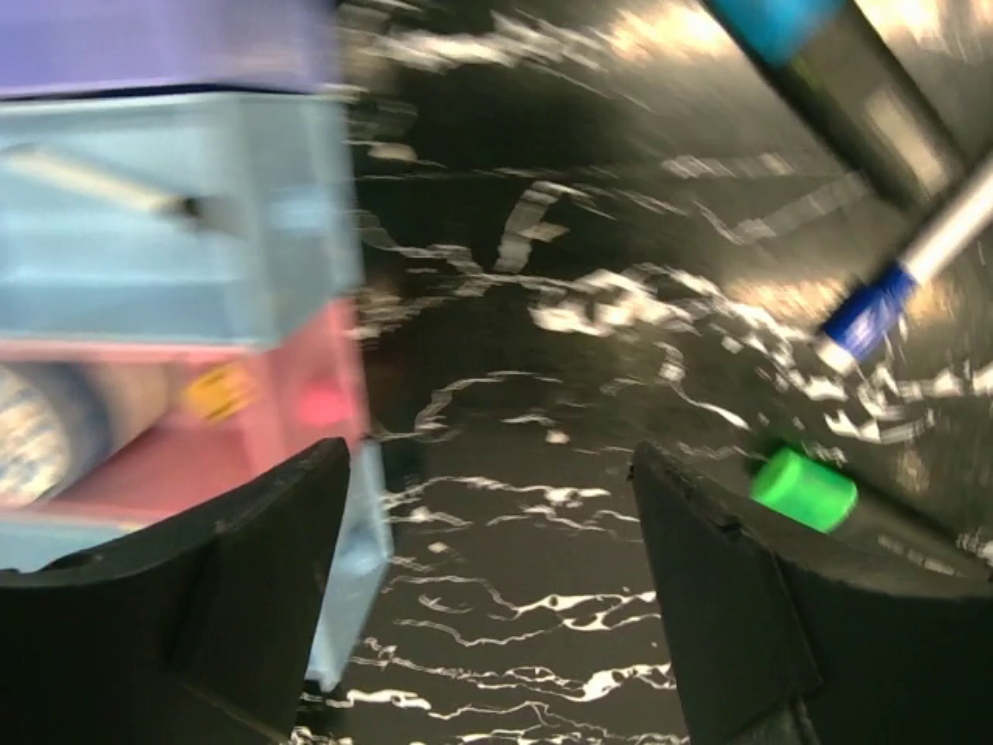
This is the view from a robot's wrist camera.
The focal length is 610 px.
Input: Treated as a south-up map, would the blue-white pen located at 860,325 lie to the south of the green-capped marker located at 795,485?
Output: yes
Input: If we cropped this photo down to only its right half, would the blue-white pen located at 860,325 still be in it?
Output: yes
Input: Say someone nudges the purple bin located at 59,45 straight away from the middle of the picture. Would it slide right or left?
Output: left
Input: Which of the blue-white pen located at 860,325 or the green-capped marker located at 795,485 survives longer if the picture is cropped upward from its bottom?
Output: the blue-white pen
Input: Scanning sideways across the image, starting from which edge, left or right, would the green-capped marker located at 795,485 turn up sooner?
Output: right
Input: If this photo were printed across a two-page spread, which page would the blue-white pen located at 860,325 be on, left or right?
Output: right
